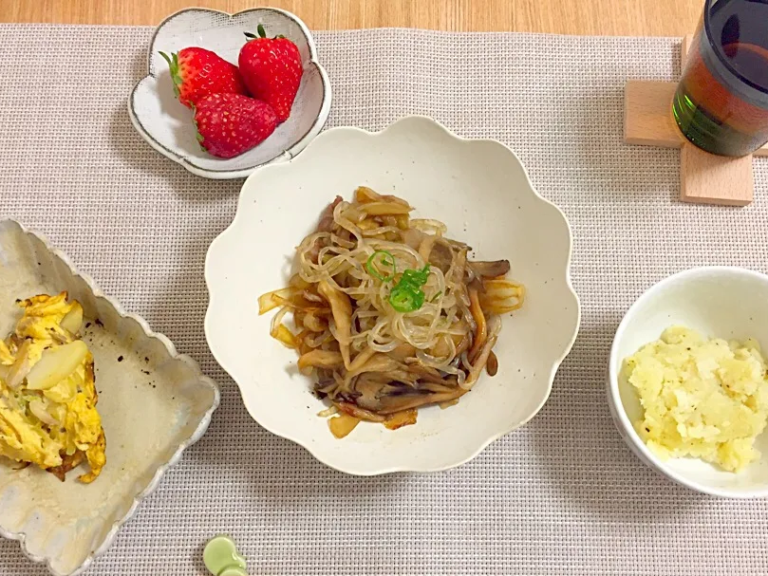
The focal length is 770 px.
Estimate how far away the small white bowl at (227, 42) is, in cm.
41.9
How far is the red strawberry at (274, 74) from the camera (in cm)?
40.5
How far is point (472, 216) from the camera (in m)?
0.36
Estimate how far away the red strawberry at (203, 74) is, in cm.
40.2
